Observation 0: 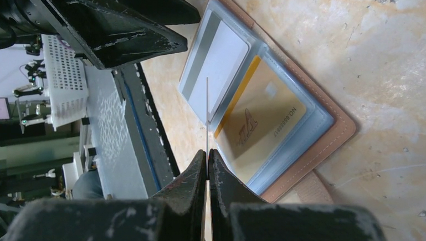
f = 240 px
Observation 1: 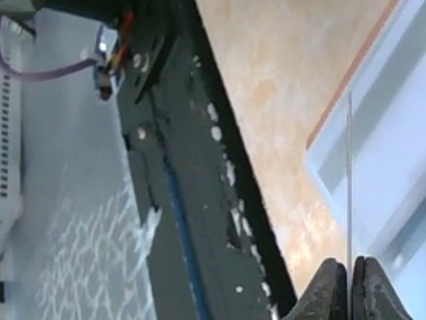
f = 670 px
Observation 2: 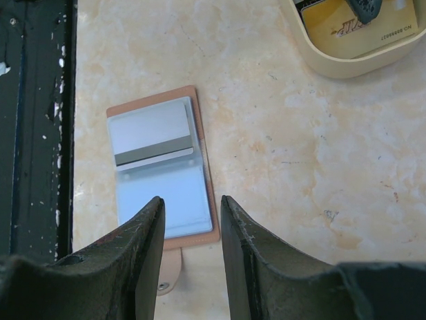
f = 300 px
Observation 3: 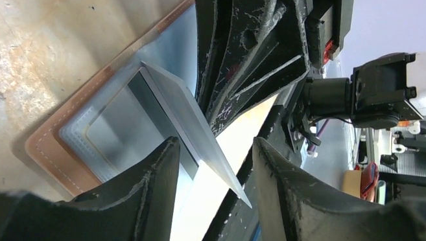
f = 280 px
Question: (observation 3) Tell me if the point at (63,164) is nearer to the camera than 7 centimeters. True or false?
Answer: False

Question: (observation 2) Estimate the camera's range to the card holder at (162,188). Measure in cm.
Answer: 29.4 centimeters

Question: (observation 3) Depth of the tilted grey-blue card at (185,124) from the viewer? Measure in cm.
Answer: 16.9 centimeters

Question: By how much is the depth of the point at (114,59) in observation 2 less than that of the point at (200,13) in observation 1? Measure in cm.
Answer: 9.8 centimeters

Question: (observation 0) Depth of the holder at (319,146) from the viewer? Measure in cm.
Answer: 14.1 centimeters

